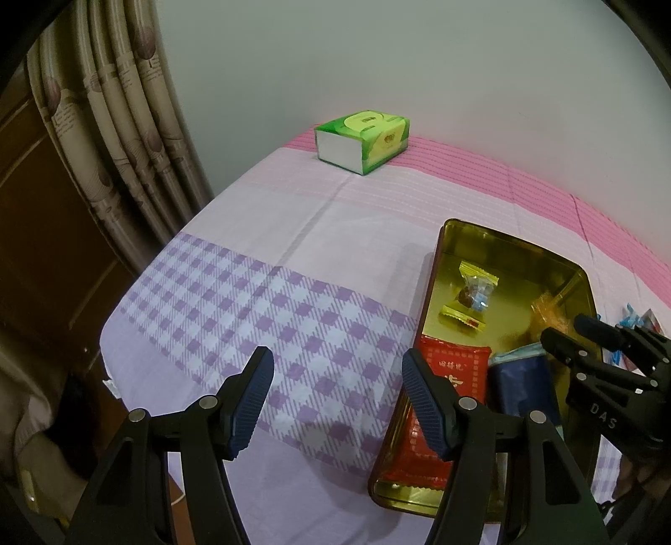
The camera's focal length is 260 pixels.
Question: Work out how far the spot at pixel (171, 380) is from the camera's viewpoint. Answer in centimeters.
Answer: ~19.0 centimetres

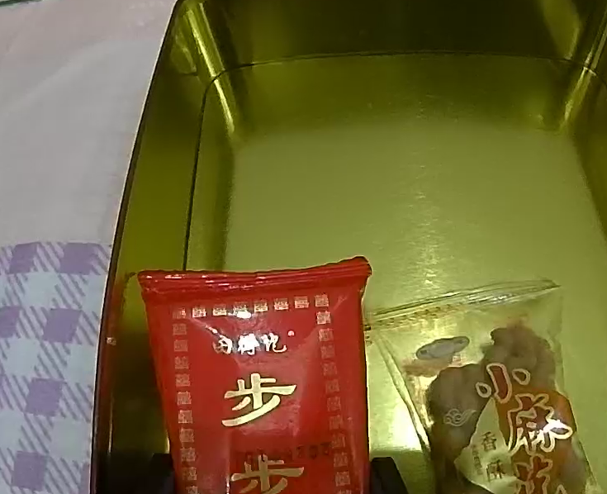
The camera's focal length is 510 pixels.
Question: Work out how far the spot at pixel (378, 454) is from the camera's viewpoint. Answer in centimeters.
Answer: ~13.6 centimetres

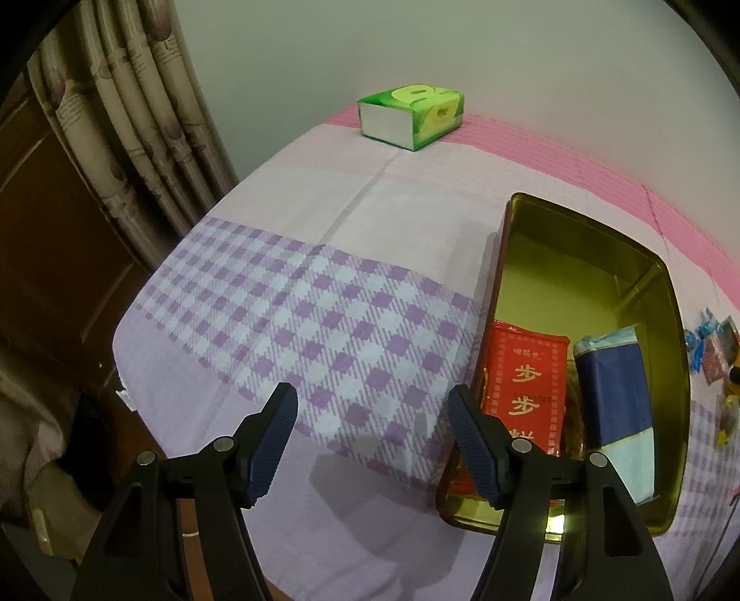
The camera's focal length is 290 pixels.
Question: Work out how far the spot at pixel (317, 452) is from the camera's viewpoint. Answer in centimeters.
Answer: ~15.7 centimetres

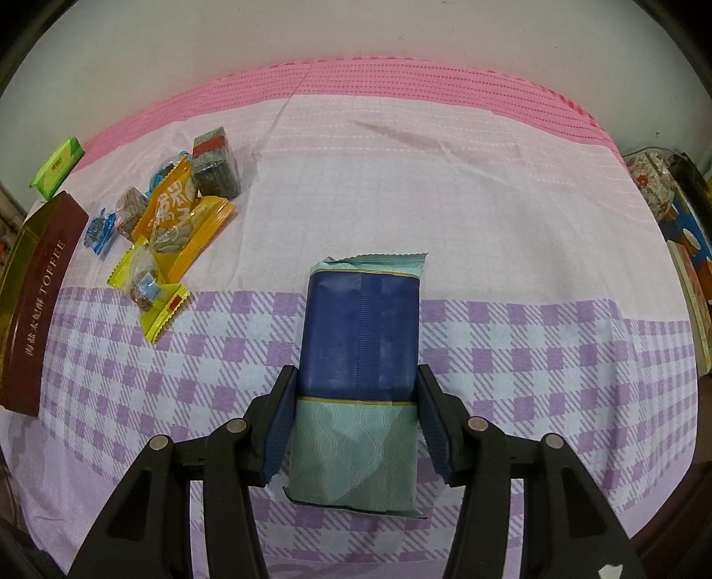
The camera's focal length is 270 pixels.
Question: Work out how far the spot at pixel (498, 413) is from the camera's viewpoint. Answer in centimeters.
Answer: ~11.5 centimetres

